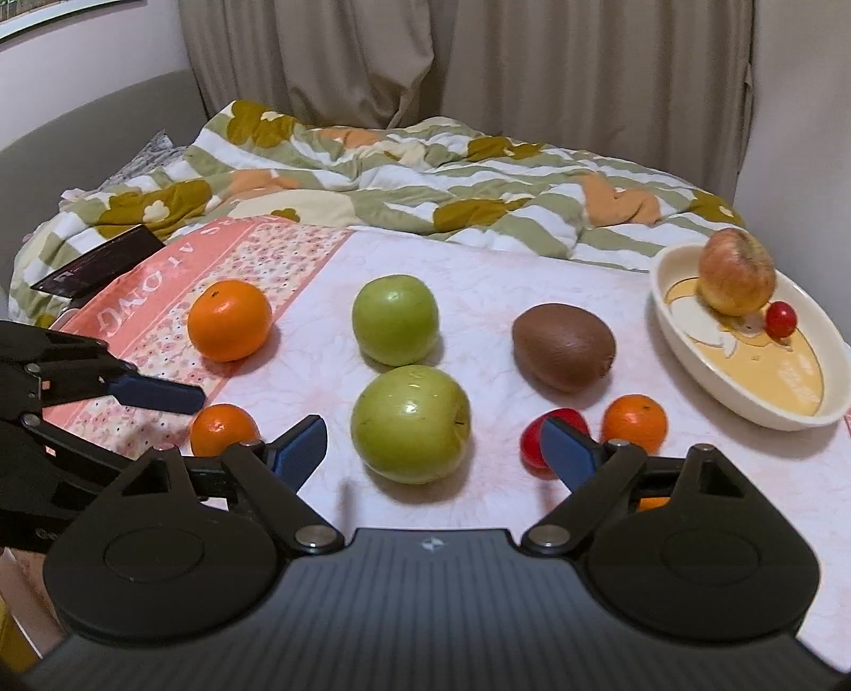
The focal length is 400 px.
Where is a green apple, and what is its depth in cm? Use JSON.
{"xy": [412, 416], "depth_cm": 15.7}
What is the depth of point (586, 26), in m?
0.926
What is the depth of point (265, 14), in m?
1.036
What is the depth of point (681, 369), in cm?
22.7
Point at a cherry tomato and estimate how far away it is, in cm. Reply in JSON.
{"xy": [530, 440], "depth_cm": 18.1}
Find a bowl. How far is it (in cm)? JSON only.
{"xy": [675, 264], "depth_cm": 28.0}
